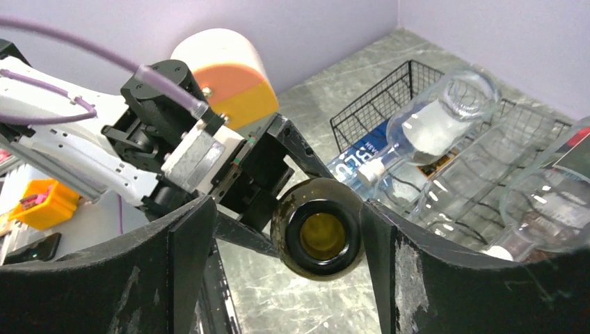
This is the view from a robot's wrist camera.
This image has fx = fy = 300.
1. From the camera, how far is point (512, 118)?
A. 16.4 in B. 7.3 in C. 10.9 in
A
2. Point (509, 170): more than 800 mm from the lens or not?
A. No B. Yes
A
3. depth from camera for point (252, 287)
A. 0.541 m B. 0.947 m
A
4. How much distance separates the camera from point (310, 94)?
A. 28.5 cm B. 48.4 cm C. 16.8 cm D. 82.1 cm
D
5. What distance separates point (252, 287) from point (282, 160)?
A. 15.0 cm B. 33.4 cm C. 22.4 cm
B
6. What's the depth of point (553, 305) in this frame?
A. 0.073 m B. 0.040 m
B
